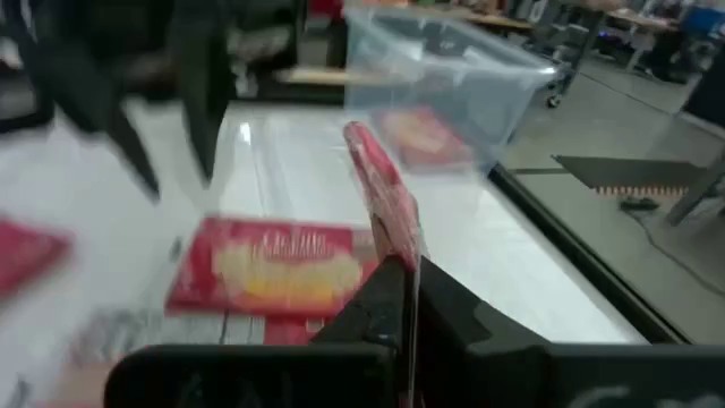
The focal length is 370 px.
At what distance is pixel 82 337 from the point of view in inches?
8.62

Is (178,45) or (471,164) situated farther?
(471,164)

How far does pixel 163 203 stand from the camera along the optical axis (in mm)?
334

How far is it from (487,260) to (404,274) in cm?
28.6

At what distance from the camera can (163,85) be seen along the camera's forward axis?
0.21 m

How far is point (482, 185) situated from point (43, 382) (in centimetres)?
44.0

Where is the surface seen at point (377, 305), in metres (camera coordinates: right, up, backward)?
(0.003, -0.020, -0.072)

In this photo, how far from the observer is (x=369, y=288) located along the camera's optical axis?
8.1cm

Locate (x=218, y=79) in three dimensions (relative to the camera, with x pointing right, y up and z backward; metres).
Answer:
(-0.081, 0.070, -0.203)

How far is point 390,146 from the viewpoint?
45.1 centimetres

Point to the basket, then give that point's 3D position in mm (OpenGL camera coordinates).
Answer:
(454, 68), at (84, 127, -339)

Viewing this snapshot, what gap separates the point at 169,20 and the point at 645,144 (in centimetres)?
416.3

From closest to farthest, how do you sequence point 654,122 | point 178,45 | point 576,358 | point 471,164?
point 576,358 → point 178,45 → point 471,164 → point 654,122

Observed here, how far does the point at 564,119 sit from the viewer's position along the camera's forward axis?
3516 mm

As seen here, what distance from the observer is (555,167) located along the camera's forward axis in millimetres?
2638

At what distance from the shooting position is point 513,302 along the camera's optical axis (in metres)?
0.32

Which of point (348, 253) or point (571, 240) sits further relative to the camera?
point (571, 240)

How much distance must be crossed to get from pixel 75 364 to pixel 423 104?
0.34m
